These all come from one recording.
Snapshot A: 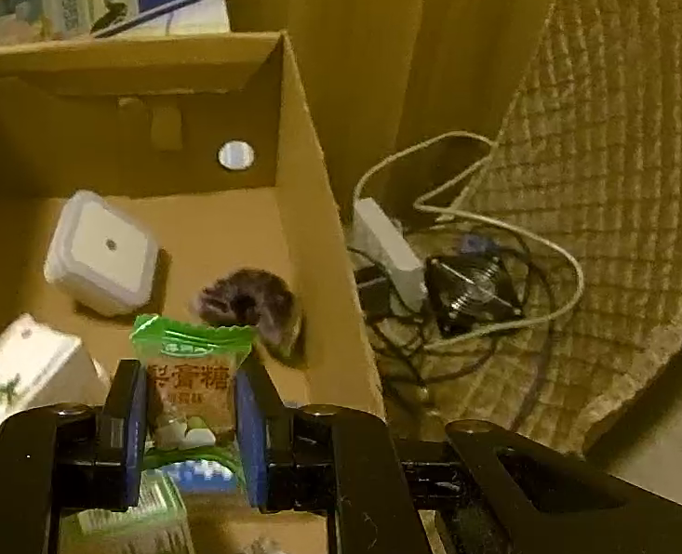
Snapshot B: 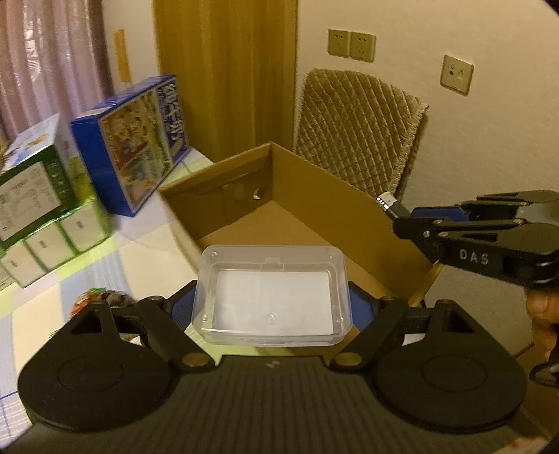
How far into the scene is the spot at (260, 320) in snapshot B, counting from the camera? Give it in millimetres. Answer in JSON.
{"value_mm": 127}
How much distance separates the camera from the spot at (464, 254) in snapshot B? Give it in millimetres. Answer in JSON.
{"value_mm": 122}
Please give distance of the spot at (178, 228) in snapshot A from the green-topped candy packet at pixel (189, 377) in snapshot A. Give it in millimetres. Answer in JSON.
{"value_mm": 344}
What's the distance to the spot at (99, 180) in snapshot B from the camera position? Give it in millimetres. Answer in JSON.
{"value_mm": 437}
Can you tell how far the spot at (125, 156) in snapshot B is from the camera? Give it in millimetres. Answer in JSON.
{"value_mm": 439}
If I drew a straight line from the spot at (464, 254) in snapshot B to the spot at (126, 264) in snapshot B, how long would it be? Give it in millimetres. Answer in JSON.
{"value_mm": 472}
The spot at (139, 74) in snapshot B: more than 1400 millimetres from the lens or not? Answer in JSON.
{"value": false}
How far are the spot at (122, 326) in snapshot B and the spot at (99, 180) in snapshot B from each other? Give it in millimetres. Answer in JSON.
{"value_mm": 472}
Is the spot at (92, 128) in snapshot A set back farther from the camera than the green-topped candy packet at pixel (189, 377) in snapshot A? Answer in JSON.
{"value": true}
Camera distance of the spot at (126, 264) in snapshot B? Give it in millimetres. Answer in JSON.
{"value_mm": 407}
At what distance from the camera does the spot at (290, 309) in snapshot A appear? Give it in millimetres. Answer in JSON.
{"value_mm": 388}
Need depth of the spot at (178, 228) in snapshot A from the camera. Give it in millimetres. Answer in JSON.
{"value_mm": 471}
